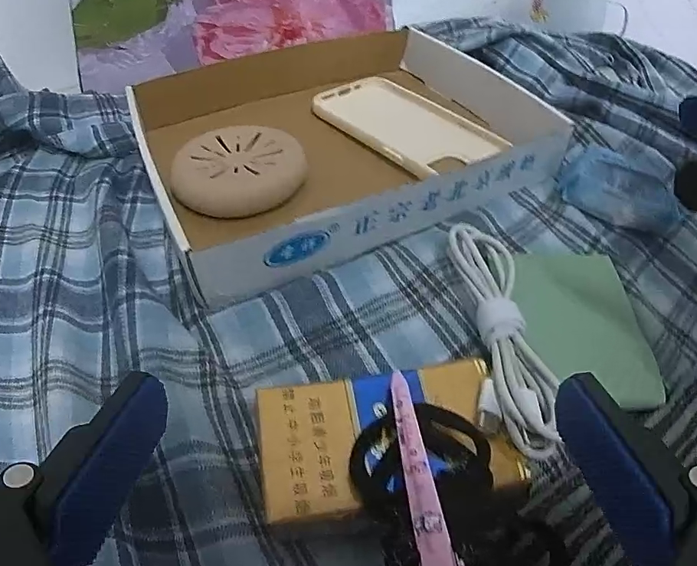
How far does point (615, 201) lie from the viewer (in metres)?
0.243

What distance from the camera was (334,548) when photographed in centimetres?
13.8

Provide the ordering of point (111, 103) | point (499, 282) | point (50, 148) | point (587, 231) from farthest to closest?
point (111, 103) → point (50, 148) → point (587, 231) → point (499, 282)

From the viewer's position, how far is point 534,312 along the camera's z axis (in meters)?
0.199

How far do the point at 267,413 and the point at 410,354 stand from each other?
68mm

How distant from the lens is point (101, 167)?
10.79 inches

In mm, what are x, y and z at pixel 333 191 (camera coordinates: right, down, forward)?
(-9, -52, 267)

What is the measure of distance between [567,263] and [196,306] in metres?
0.183

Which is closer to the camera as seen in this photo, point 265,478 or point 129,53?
point 265,478

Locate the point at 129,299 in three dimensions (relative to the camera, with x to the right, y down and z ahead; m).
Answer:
(-0.096, 0.009, 0.190)

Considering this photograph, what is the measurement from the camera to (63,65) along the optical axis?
397 millimetres

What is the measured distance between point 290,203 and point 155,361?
124mm

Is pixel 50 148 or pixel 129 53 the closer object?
pixel 50 148

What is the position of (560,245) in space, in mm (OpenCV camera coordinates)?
(116, -19, 240)

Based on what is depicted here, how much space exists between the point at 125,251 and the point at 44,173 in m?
0.129

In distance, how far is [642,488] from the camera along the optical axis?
0.067 meters

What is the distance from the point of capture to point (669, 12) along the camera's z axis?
0.642 m

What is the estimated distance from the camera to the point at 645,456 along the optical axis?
72mm

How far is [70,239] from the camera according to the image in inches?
9.38

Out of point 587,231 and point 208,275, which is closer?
point 208,275

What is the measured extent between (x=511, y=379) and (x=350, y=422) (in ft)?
0.193

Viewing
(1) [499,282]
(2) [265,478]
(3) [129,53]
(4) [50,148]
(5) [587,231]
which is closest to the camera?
(2) [265,478]

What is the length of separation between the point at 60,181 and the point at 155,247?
0.340ft
